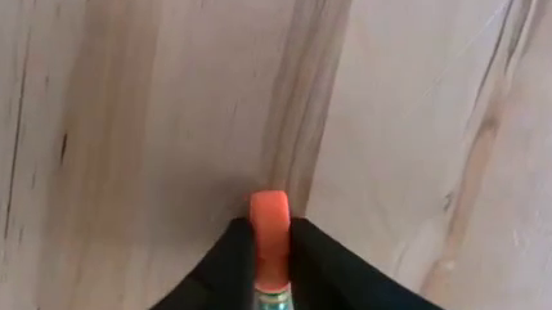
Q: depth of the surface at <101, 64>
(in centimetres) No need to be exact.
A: 9 cm
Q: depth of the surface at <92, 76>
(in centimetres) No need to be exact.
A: 9 cm
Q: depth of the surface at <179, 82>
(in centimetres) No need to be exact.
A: 9 cm
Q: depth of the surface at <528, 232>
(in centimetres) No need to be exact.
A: 11 cm
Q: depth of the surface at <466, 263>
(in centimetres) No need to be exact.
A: 11 cm
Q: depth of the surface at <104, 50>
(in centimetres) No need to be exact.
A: 9 cm
